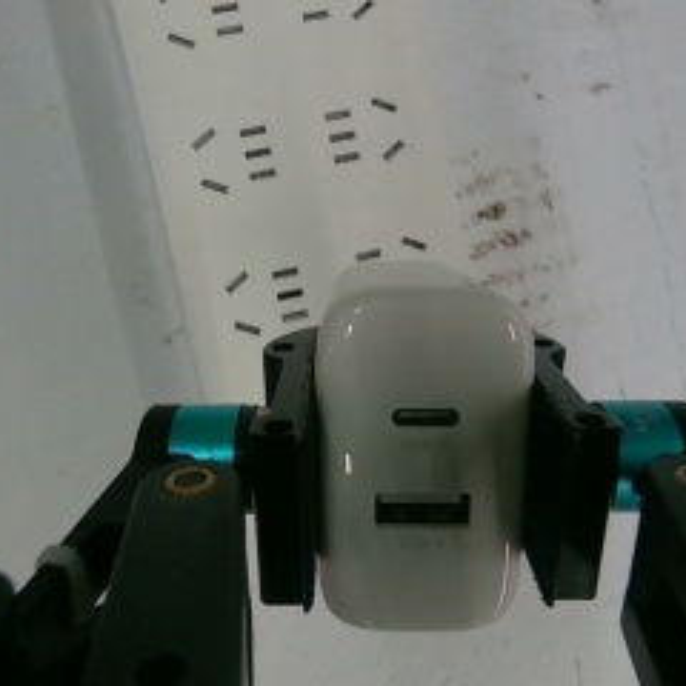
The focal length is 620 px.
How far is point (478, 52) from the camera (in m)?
0.215
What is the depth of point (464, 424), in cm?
8.7
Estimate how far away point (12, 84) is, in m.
0.197
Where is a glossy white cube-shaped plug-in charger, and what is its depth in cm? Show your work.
Position in the image: (424, 338)
Edge pixels: (321, 445), (524, 445)
Size in pixels = 524 - 321 = 203 px
Physical size ≈ 2.9 cm
Distance from the camera = focal length × physical size / size in pixels = 620 × 2.9 / 203 = 8.9 cm
